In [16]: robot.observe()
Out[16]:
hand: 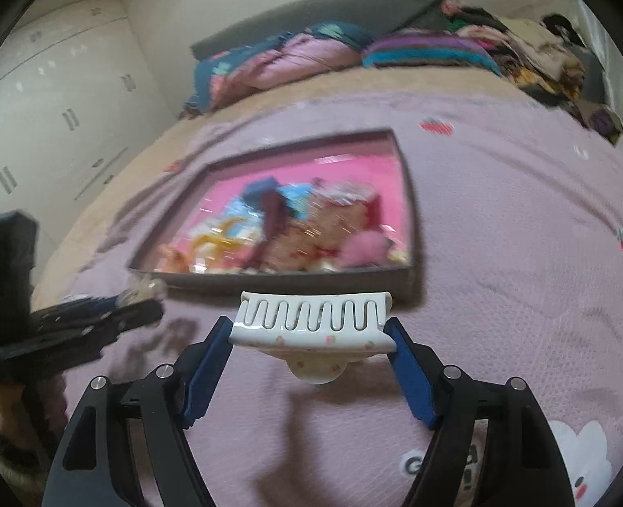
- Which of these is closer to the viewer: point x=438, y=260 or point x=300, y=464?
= point x=300, y=464
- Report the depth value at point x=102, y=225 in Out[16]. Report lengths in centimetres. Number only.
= 54.3
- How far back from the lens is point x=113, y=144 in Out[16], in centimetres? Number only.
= 163.1
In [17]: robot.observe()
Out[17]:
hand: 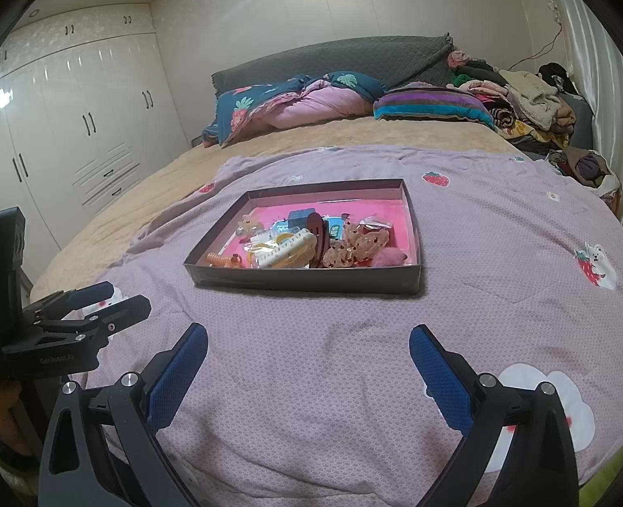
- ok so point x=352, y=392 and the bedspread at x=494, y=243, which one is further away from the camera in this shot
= bedspread at x=494, y=243
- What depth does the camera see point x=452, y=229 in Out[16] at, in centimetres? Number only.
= 19.4
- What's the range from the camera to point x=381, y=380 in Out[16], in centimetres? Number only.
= 13.6
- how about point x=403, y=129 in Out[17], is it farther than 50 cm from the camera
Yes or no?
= yes
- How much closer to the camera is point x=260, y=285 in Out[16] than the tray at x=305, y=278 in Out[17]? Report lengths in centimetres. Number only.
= 9.1
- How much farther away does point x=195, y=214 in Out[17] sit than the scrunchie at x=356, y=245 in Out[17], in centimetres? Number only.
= 21.3
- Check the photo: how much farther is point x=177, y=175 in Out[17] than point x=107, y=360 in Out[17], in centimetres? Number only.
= 78.5
